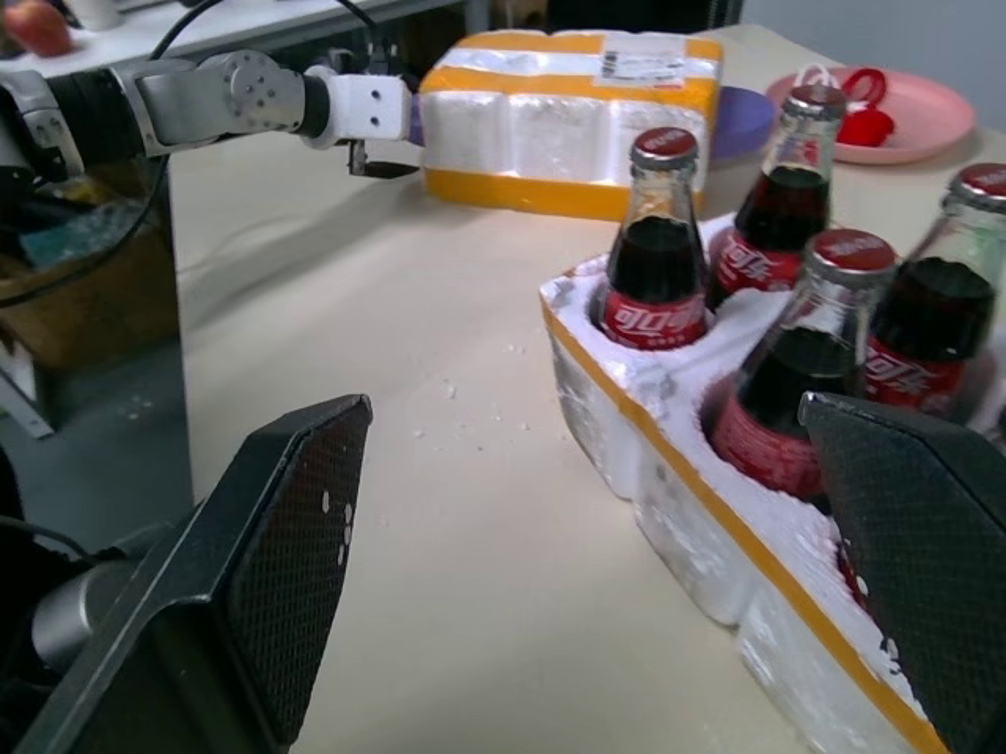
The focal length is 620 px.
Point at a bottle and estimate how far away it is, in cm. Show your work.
Location: (788, 204)
Opposite edges: (752, 189), (827, 221)
Size in the image = √((827 - 752)² + (221 - 189)²) = 82 px
Actual size ≈ 4.3 cm
Distance = focal length × actual size / size in the image = 620 × 4.3 / 82 = 32.5 cm
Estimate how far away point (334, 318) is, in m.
0.486
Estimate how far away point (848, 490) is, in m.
0.089
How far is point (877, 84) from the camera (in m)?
0.609
